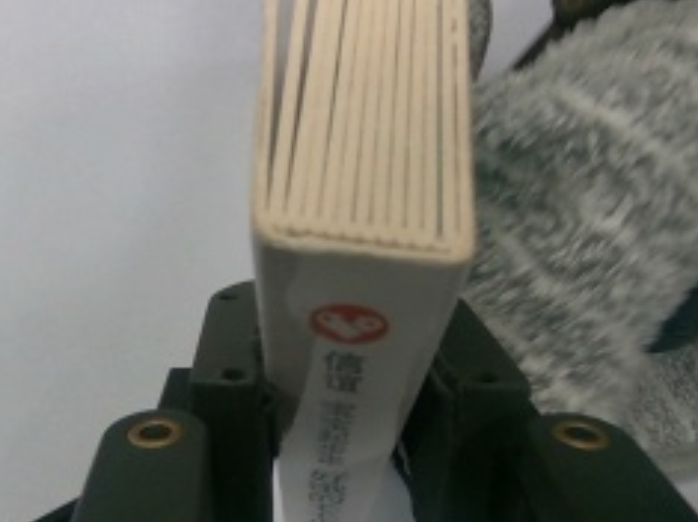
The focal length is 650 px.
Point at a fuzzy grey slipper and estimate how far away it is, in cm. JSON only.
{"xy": [672, 226], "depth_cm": 10.4}
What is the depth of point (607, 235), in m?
0.102
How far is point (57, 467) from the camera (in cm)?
17.1
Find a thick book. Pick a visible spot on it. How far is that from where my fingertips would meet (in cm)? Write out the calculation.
Where the fingertips would meet: pixel (346, 390), depth ≈ 11.4 cm
Thick book: pixel (360, 256), depth ≈ 5.8 cm
Ahead = object depth - fingertip depth = 5.8 - 11.4 = -5.6 cm
Right of the fingertips ≈ -0.3 cm
Down from the fingertips ≈ -1.6 cm
Total distance = √(ahead² + right² + down²) = √((-5.6)² + (-0.3)² + (-1.6)²) = 5.8 cm
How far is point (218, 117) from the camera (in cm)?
22.8
